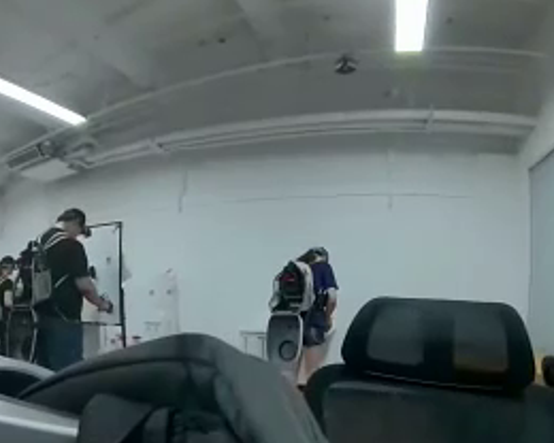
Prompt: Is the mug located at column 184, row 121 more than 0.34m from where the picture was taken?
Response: No mug in view, so I can't say.

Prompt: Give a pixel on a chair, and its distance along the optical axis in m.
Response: column 444, row 384, 0.48m

